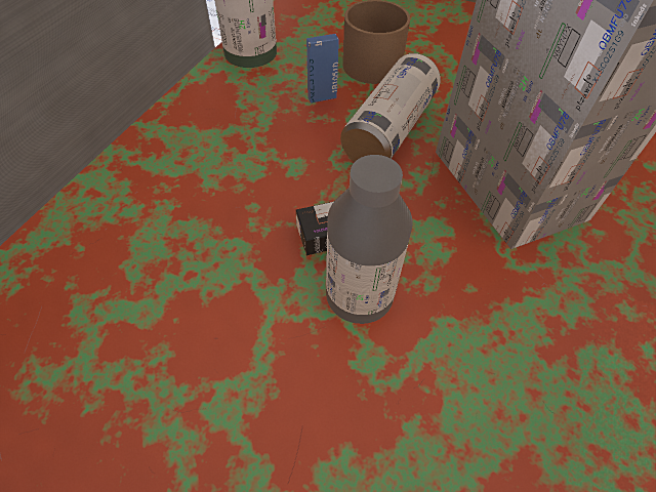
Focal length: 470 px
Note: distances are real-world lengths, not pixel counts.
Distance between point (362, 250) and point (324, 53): 0.27 m
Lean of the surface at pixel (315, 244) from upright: 1 degree
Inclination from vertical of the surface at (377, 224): 28 degrees
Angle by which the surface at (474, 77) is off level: 90 degrees
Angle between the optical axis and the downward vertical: 36 degrees
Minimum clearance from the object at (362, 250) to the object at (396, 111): 0.10 m
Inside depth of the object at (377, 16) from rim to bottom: 0.06 m
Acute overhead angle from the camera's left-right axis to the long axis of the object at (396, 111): 61 degrees
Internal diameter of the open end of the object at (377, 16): 0.07 m
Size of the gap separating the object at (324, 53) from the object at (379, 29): 0.03 m
